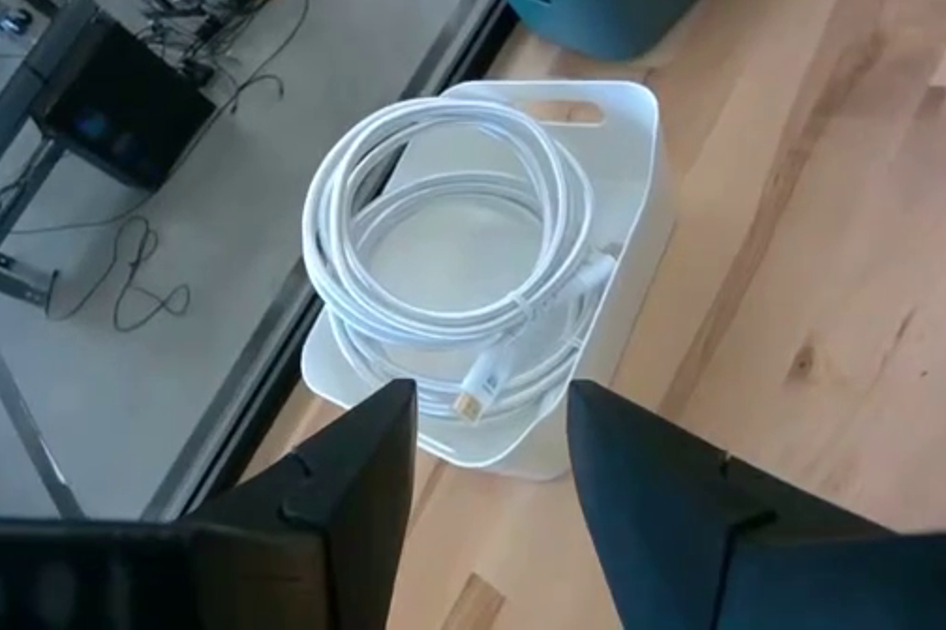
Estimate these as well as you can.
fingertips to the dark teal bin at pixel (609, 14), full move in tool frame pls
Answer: right 0.10 m; up 0.09 m; forward 0.30 m
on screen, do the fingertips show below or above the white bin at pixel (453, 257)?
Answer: below
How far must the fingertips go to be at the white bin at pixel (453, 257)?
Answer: 0.23 m
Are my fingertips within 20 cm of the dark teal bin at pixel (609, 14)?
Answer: no
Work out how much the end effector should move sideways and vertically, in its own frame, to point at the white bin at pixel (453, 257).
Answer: right 0.01 m; down 0.04 m
